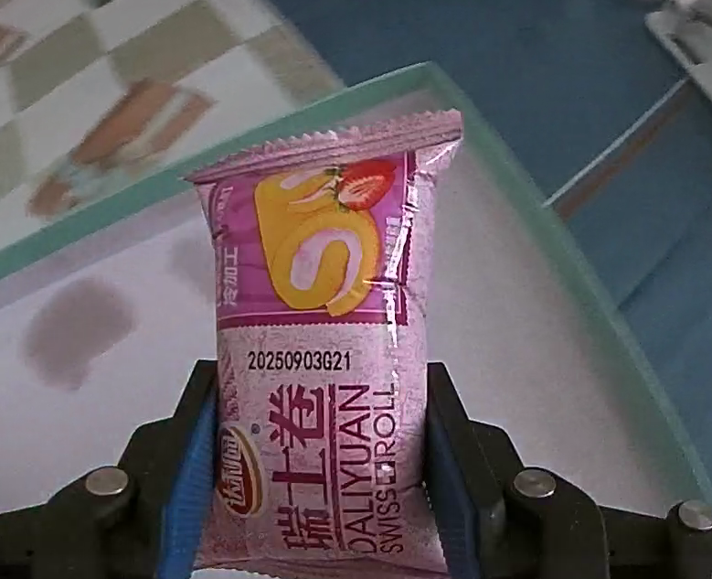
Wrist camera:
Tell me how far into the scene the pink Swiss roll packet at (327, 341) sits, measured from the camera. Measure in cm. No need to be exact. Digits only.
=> 10
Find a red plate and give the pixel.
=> Not in frame
